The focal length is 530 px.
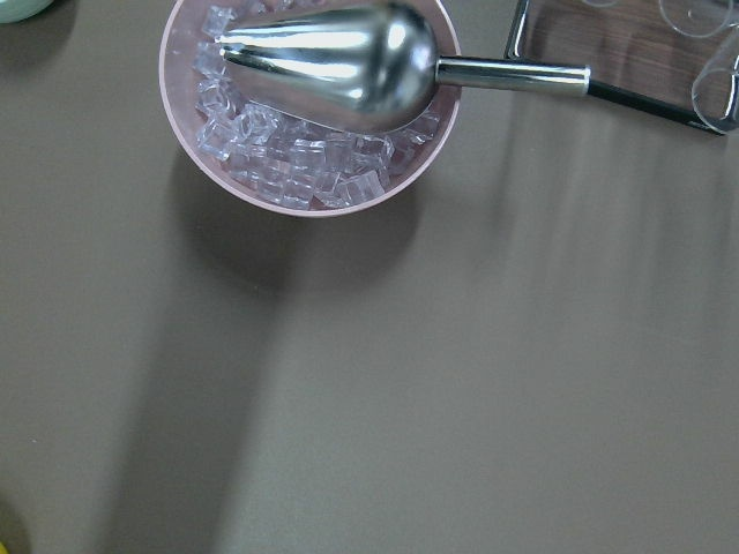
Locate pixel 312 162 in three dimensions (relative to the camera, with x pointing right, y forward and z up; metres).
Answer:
(-0.043, 0.392, 0.083)

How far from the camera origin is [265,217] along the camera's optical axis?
1.442 ft

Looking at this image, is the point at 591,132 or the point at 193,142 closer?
the point at 193,142

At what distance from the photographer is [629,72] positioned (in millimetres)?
475

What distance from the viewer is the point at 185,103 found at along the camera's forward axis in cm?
37.5

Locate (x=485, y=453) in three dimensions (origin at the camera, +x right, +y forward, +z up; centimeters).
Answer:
(9.2, 43.1, -14.4)

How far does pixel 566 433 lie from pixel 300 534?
0.746ft

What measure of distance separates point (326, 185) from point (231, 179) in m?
0.07

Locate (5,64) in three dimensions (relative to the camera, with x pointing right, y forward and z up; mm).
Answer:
(-301, 437, 174)

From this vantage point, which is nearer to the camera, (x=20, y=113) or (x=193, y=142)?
(x=193, y=142)

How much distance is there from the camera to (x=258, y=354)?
426mm

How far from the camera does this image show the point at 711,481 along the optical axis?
1.451ft

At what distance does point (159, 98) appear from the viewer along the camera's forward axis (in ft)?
1.46

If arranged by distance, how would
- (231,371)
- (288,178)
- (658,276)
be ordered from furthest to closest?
(658,276) → (231,371) → (288,178)

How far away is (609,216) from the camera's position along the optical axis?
1.516ft

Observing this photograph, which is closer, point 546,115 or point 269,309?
point 269,309

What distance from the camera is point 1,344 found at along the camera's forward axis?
16.24 inches

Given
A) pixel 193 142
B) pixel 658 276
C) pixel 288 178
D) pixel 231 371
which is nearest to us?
pixel 193 142

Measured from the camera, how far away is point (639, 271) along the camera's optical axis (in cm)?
45.8

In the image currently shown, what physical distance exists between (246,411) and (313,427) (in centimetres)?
5.4

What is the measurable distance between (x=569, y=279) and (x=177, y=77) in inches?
13.55

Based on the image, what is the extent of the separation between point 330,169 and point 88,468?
29.3 cm

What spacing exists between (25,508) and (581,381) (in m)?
0.45
